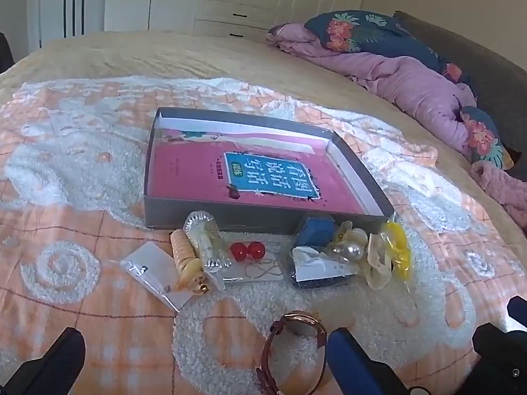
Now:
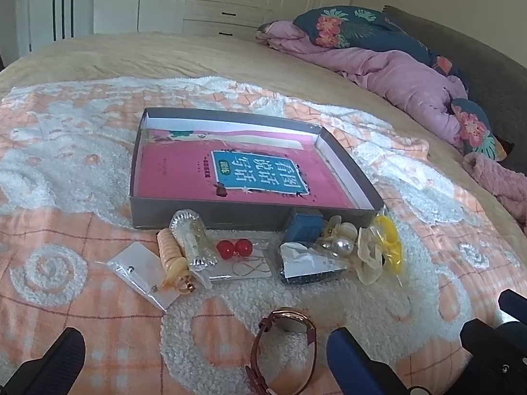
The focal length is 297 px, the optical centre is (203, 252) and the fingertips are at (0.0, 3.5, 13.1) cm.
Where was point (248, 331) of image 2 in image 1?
[259, 334]
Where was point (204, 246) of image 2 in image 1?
[218, 248]
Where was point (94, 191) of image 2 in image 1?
[106, 189]
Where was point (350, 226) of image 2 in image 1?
[361, 231]
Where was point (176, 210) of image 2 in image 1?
[190, 211]
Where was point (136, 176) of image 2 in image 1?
[149, 176]
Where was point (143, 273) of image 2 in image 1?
[156, 273]
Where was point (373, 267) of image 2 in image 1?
[382, 272]
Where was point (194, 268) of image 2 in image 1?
[208, 269]
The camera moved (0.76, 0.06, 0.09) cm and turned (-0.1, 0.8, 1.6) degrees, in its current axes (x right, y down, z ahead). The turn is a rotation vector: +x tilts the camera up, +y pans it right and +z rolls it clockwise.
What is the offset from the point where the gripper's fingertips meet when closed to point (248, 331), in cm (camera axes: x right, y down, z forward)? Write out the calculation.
Same point in image 1: (259, 334)
Lens distortion: small
With the camera's turn undone = (259, 334) rotated by (0.1, -0.8, -1.6) degrees = (257, 332)
Disparity in x = 257 − 248 = 9 px, too small to triangulate
Depth by eye ≈ 22.9 cm
Right of the camera ≈ 3.5 cm
Down from the camera ≈ 6.4 cm
Offset = (right, down, depth) − fingertips = (3.5, 6.4, 22.9) − (0.0, 3.5, 13.1) = (3.5, 2.9, 9.8) cm
Is that point where the fingertips would close? no
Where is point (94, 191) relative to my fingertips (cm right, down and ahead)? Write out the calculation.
Same point in image 1: (106, 189)
Lens distortion: small
With the camera's turn undone = (106, 189) rotated by (0.1, -0.8, -1.6) degrees = (100, 191)
Disparity in x = 100 − 94 = 6 px, too small to triangulate
Depth by eye ≈ 32.0 cm
Right of the camera ≈ -12.6 cm
Down from the camera ≈ -6.9 cm
Offset = (right, down, depth) − fingertips = (-12.6, -6.9, 32.0) − (0.0, 3.5, 13.1) = (-12.6, -10.4, 18.9) cm
Is that point where the fingertips would close? no
